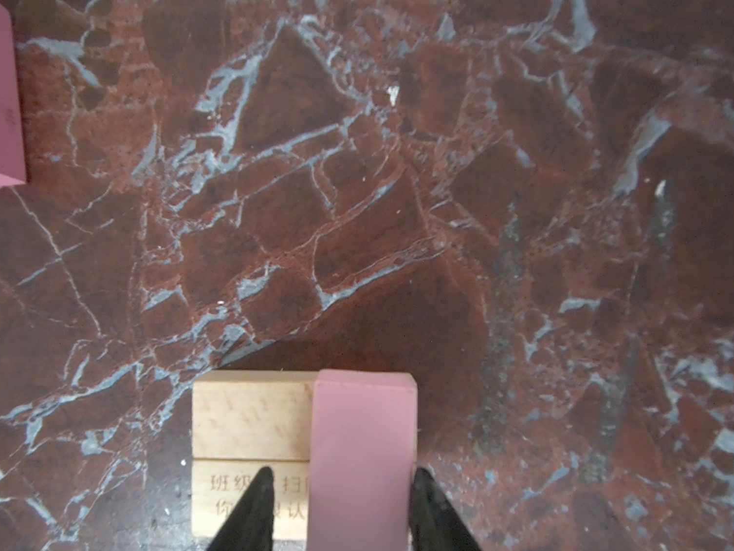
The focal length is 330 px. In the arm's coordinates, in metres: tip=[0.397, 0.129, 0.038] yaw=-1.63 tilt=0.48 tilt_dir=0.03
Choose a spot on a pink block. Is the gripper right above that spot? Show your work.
Pink block: at (361, 470)
Spot straight below the gripper: (335, 483)
Error right in the picture ~ 0.007 m
Error up in the picture ~ 0.004 m
Picture right, in the arm's axes = (cos(yaw), sin(yaw)) = (cos(-1.63), sin(-1.63)) = (-0.059, -0.998)
Picture up, in the arm's axes = (-sin(yaw), cos(yaw)) = (0.998, -0.059)
Move = error right * picture right + error up * picture up = 0.007 * (-0.059, -0.998) + 0.004 * (0.998, -0.059) = (0.004, -0.007) m
New position = tip + move = (0.397, 0.129) + (0.004, -0.007) = (0.401, 0.122) m
Length of the move = sqrt(0.004**2 + (-0.007)**2) = 0.008 m
Lined up (within 0.02 m)? 0.008 < 0.02, so yes
